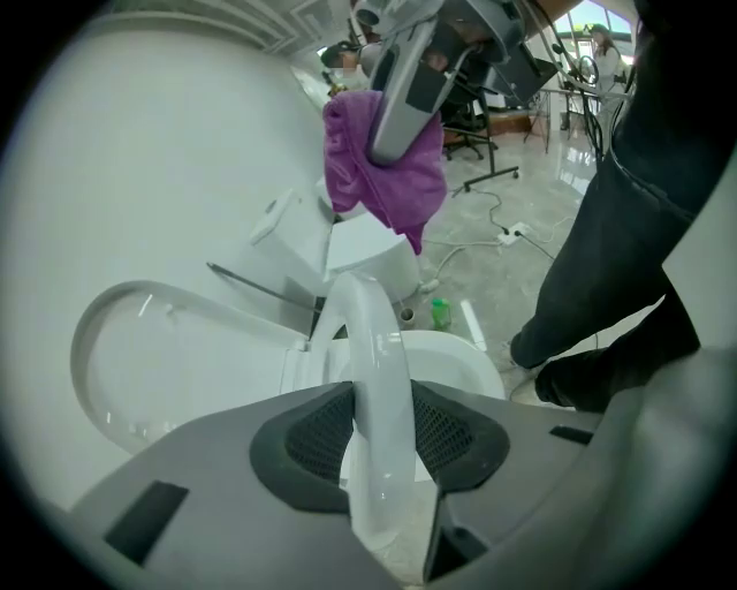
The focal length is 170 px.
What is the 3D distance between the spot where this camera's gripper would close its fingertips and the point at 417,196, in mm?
137

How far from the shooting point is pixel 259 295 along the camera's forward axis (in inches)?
32.39

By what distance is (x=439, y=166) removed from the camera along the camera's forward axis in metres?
0.119

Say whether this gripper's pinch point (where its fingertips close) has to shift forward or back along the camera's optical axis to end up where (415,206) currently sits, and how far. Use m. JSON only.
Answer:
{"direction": "forward", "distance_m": 0.021}

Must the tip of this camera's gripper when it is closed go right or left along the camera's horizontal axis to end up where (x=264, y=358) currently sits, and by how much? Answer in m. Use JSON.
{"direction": "left", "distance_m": 0.328}

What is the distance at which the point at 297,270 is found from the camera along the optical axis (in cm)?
72.1

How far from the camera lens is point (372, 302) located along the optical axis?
0.118m

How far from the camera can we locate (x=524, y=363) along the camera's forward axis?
529 millimetres

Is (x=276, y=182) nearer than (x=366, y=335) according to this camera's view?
No

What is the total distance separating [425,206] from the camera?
0.134 metres

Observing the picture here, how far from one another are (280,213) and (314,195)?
114.5 cm

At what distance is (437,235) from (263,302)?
1.132m

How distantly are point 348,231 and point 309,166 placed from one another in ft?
4.472

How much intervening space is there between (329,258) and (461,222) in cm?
89.8

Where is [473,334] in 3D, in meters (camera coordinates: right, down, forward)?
(0.452, 0.181, 0.733)

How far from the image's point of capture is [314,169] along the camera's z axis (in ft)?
5.352

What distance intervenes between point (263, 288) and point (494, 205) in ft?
5.048

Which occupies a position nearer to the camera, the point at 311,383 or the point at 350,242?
the point at 311,383

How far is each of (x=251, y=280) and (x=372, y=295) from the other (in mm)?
929

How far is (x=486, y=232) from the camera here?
3.091 feet

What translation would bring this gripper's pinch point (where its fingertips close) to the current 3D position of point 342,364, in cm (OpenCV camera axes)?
(-10.2, 14.6, 36.8)

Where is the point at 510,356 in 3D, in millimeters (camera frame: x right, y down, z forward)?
(579, 263, 617)

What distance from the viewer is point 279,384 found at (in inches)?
17.45

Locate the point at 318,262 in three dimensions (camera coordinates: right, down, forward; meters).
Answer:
(-0.264, -0.154, 0.779)

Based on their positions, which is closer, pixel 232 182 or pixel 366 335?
pixel 366 335

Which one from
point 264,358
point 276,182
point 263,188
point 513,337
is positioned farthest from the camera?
point 276,182

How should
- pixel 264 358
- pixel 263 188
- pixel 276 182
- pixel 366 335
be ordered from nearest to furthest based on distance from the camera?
pixel 366 335 < pixel 264 358 < pixel 263 188 < pixel 276 182
